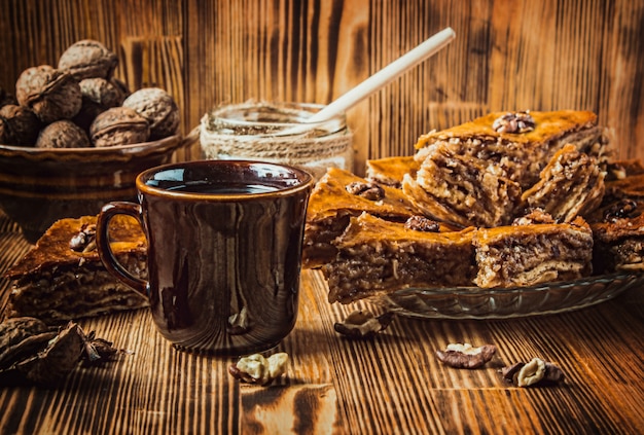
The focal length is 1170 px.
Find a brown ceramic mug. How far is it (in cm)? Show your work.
Pixel: (218, 251)
Edges: (195, 162), (243, 354)
Apparent size = √((243 - 195)² + (354 - 162)²) = 198 px
Actual size ≈ 8.7 cm
Depth = focal length × actual size / apparent size = 1170 × 8.7 / 198 = 51.4 cm
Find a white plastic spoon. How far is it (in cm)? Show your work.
Pixel: (379, 78)
Edges: (280, 134), (455, 33)
Apparent size = √((455 - 280)² + (134 - 33)²) = 202 px
Actual size ≈ 11.5 cm
Depth = focal length × actual size / apparent size = 1170 × 11.5 / 202 = 66.6 cm
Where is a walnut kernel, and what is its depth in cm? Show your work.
Pixel: (259, 368)
Edges: (228, 372), (287, 364)
Apparent size = √((287 - 228)² + (372 - 364)²) = 60 px
Actual size ≈ 2.6 cm
Depth = focal length × actual size / apparent size = 1170 × 2.6 / 60 = 50.7 cm
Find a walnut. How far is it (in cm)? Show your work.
Pixel: (48, 93)
Edges: (18, 78), (79, 107)
Apparent size = √((79 - 18)² + (107 - 78)²) = 68 px
Actual size ≈ 3.8 cm
Depth = focal length × actual size / apparent size = 1170 × 3.8 / 68 = 65.4 cm
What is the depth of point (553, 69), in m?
0.743
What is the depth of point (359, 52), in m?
0.735
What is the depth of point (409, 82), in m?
0.745
